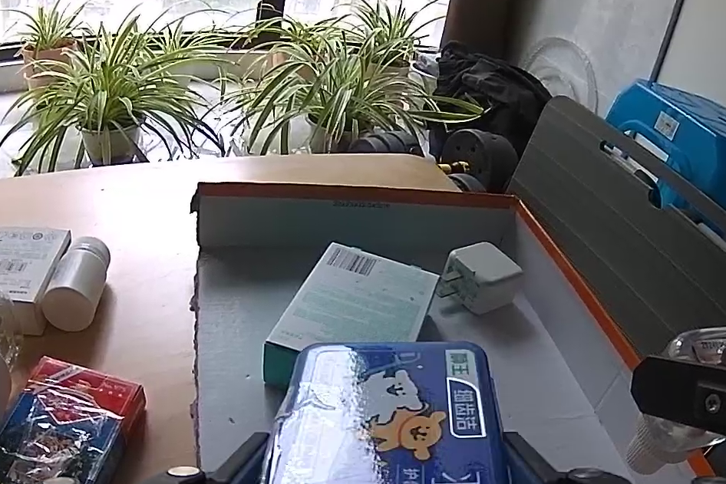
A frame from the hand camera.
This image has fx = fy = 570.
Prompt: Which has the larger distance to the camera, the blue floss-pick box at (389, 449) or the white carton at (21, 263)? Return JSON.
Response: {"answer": "white carton"}

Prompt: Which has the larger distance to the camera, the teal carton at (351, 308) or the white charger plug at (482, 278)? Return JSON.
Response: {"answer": "white charger plug"}

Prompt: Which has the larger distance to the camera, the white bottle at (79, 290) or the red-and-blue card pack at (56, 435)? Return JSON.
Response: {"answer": "white bottle"}

